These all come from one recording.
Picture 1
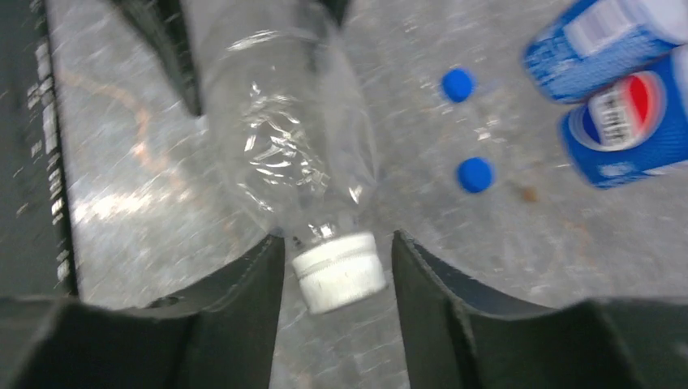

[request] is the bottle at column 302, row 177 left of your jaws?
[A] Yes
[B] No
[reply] A
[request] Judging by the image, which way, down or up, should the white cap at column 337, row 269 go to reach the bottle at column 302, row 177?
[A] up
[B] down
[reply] A
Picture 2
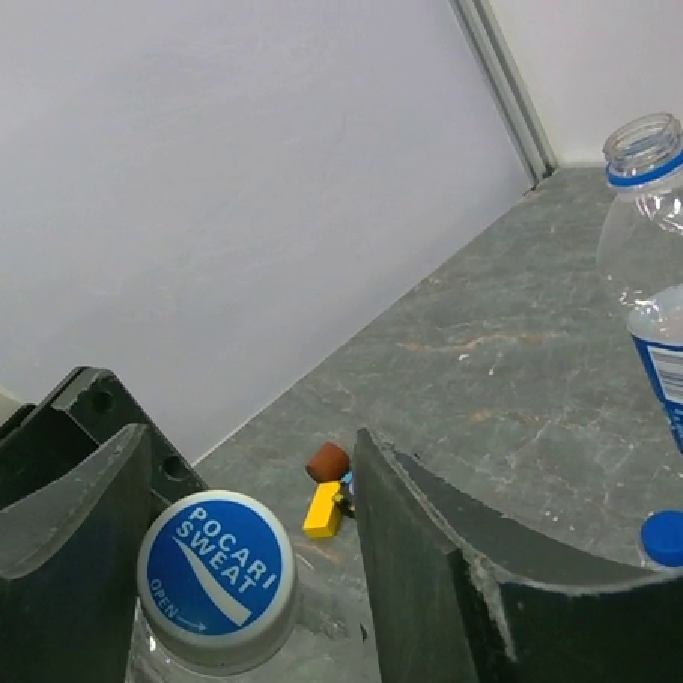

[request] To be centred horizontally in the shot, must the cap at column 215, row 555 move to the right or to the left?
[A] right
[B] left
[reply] A
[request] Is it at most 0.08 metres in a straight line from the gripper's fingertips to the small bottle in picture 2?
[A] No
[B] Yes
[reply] B
